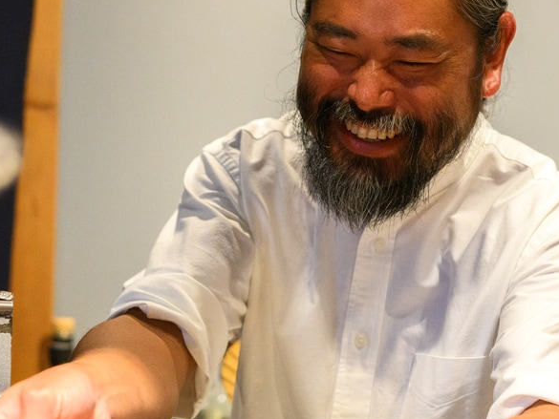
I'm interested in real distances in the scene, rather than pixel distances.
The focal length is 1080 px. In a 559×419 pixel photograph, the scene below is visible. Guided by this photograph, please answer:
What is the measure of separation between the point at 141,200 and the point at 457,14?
1642 millimetres

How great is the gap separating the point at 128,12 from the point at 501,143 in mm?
1545

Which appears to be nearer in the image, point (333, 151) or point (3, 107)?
point (333, 151)

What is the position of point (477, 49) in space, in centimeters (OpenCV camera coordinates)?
(36, -29, 204)

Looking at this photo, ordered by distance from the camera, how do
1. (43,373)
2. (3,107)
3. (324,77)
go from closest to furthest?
(43,373) < (324,77) < (3,107)

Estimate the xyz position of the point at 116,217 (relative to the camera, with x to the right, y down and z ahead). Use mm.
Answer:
(-516, 23, 3380)

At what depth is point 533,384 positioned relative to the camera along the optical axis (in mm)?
1723

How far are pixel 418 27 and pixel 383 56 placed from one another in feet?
0.25

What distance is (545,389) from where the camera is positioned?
5.61ft

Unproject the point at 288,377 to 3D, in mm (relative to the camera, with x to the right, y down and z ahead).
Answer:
(18, 345, 2212)

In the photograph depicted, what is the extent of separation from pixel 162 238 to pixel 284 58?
1399 mm

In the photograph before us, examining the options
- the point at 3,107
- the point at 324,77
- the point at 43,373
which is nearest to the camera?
the point at 43,373

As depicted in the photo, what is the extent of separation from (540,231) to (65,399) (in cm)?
92

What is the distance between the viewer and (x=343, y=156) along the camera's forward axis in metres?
2.03

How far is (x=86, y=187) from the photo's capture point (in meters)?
3.37

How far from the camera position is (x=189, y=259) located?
2.12 metres

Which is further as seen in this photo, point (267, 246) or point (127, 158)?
point (127, 158)

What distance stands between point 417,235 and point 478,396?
0.33 m

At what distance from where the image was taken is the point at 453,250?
6.96ft

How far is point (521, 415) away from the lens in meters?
1.70

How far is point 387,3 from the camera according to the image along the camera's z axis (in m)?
1.92

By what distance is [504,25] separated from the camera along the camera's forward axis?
2121 mm

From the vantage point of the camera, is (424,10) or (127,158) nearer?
(424,10)
